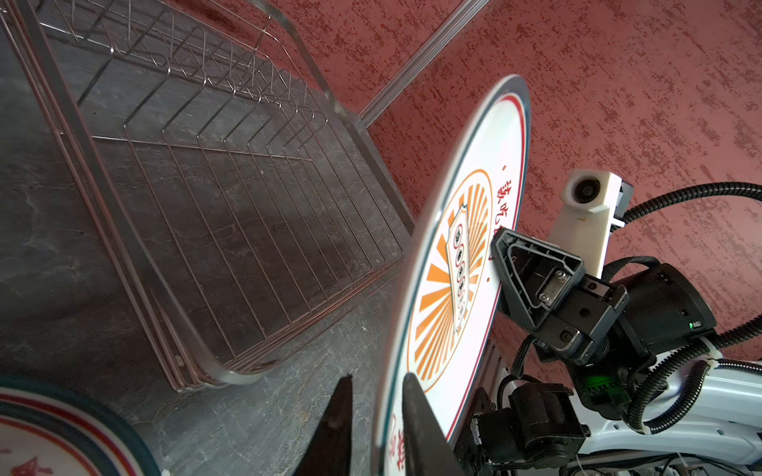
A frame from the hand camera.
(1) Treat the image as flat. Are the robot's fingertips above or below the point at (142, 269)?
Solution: Below
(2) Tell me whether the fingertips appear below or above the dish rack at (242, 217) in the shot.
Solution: Below
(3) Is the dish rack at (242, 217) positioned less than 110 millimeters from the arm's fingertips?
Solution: No
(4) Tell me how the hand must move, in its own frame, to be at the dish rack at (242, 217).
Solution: Left by 153 millimeters / down by 32 millimeters / forward by 226 millimeters
